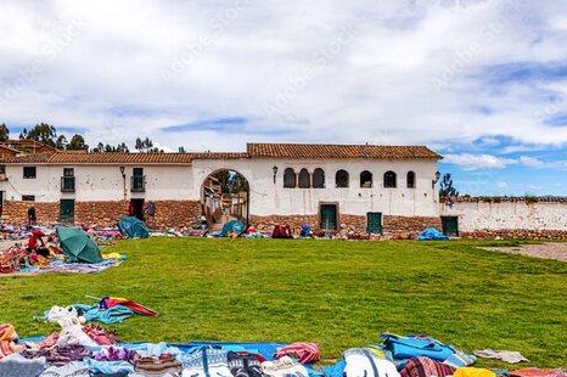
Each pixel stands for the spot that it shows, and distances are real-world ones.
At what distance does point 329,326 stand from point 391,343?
1380 millimetres

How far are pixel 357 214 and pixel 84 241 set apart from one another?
19.4 m

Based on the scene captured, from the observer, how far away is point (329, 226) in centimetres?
3084

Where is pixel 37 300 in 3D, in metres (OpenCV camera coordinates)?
(-4.27, 1.95, 8.35)

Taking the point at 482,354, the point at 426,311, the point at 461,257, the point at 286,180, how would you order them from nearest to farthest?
the point at 482,354, the point at 426,311, the point at 461,257, the point at 286,180

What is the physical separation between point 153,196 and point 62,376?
89.5 ft

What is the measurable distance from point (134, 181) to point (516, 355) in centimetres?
2779

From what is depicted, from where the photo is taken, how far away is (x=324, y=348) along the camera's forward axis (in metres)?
5.93

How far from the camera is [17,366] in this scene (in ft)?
14.5

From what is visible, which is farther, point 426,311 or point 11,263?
point 11,263

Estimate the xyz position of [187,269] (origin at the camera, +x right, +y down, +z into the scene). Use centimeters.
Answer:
(-252, 214, 1296)

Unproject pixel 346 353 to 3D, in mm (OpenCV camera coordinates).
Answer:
(654, 1735, 5244)

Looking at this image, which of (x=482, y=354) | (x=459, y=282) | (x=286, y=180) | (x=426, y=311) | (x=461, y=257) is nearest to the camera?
(x=482, y=354)

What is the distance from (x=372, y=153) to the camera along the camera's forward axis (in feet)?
102

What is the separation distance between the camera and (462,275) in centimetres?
1277

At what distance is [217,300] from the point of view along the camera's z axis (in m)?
8.60

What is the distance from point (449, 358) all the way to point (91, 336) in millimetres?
4144

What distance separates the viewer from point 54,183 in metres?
30.6

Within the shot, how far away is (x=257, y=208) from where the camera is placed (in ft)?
99.6

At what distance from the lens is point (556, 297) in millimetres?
9754

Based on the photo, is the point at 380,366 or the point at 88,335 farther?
the point at 88,335

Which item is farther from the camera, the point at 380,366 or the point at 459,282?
the point at 459,282

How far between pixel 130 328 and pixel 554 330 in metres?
5.84
